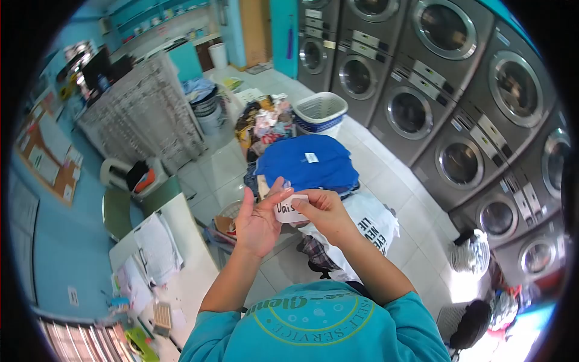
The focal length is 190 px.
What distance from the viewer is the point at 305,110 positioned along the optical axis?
1.55 metres

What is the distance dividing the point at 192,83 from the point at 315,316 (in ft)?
6.98

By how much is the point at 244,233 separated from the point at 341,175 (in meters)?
0.91

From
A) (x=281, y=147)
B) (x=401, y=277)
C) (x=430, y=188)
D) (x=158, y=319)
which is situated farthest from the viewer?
(x=430, y=188)

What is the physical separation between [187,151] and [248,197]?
6.071 ft

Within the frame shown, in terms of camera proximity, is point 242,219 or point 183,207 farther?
point 183,207

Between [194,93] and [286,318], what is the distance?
2.10 metres

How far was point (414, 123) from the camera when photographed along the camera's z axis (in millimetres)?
1465

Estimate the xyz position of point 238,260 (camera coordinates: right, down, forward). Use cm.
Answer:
(-10.0, 11.9, 31.4)

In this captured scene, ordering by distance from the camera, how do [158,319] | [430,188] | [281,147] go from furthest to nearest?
[430,188] → [281,147] → [158,319]

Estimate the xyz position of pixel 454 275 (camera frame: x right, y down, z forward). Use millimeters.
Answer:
(1664, 818, 1211)

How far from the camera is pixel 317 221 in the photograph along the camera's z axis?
28.4 centimetres

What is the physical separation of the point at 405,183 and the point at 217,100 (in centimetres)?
227.4

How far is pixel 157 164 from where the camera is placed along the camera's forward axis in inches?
53.13

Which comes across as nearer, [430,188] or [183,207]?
[183,207]

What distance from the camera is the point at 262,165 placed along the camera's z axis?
3.712 ft

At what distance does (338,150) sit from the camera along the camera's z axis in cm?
119.1

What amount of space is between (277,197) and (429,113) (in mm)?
1762

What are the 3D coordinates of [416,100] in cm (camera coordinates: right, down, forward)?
(116.3, -89.6, 128.7)

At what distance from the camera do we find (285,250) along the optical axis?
1.47 meters

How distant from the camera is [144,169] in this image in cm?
135.8

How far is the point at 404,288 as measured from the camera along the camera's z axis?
0.958 feet

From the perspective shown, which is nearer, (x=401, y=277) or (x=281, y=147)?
(x=401, y=277)
